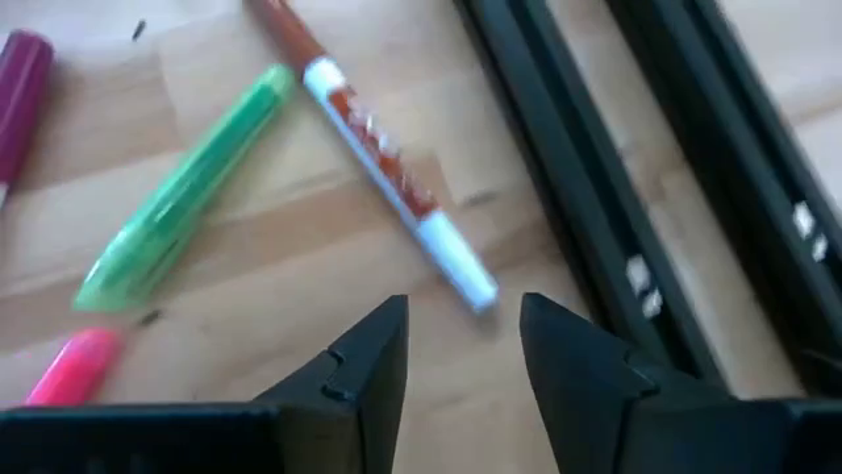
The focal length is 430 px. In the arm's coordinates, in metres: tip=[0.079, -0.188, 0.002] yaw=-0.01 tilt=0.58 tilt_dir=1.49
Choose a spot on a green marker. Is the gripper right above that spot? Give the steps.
Green marker: at (184, 198)
Going straight down, the gripper lands at: (456, 315)
Error right in the picture ≈ -0.080 m
Error up in the picture ≈ 0.031 m
Picture right, in the arm's axes = (cos(yaw), sin(yaw)) = (cos(-0.01), sin(-0.01)) = (1.000, -0.010)
Picture up, in the arm's axes = (-sin(yaw), cos(yaw)) = (0.010, 1.000)
Move = error right × picture right + error up × picture up = -0.080 × (1.000, -0.010) + 0.031 × (0.010, 1.000) = (-0.080, 0.032) m
New position = tip + move = (0.079, -0.188) + (-0.080, 0.032) = (-0.001, -0.156) m
Length of the move = √((-0.080)² + 0.032²) = 0.086 m
Lined up (within 0.02 m)? 0.086 ≥ 0.02, so no
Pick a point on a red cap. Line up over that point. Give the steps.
Red cap: at (284, 32)
Going straight down, the gripper lands at: (456, 315)
Error right in the picture ≈ -0.057 m
Error up in the picture ≈ 0.090 m
Picture right, in the arm's axes = (cos(yaw), sin(yaw)) = (cos(-0.01), sin(-0.01)) = (1.000, -0.010)
Picture up, in the arm's axes = (-sin(yaw), cos(yaw)) = (0.010, 1.000)
Move = error right × picture right + error up × picture up = -0.057 × (1.000, -0.010) + 0.090 × (0.010, 1.000) = (-0.056, 0.091) m
New position = tip + move = (0.079, -0.188) + (-0.056, 0.091) = (0.023, -0.097) m
Length of the move = √((-0.056)² + 0.091²) = 0.107 m
Already lined up (within 0.02 m)? 0.107 ≥ 0.02, so no
